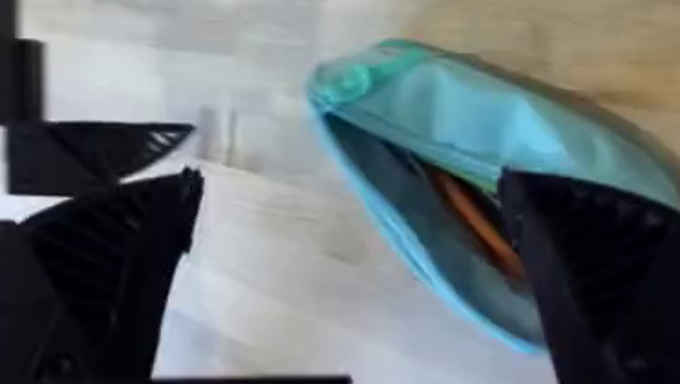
What's the camera depth reading for the bag at (483, 130)?

Approx. 0.357 meters.

What's the camera depth reading for the spot at (361, 154)?

Approx. 0.377 meters.

What's the camera depth reading for the spot at (598, 17)?

Approx. 0.378 meters.

